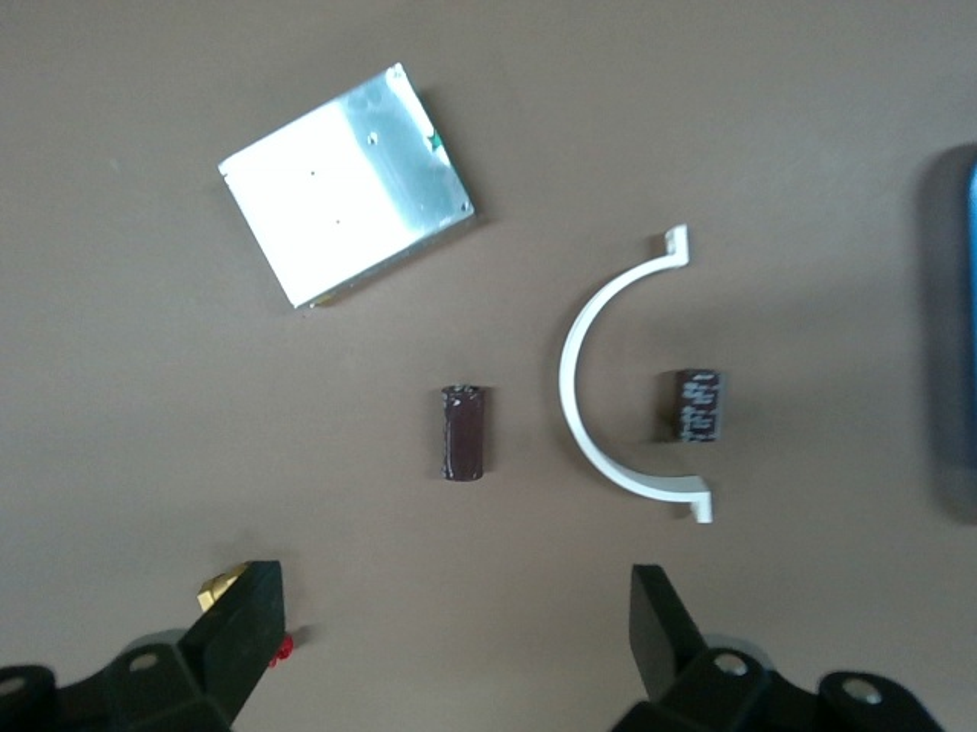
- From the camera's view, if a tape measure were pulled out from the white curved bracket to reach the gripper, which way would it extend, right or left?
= left
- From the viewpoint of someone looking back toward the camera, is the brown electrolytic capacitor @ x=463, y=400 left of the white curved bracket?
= no
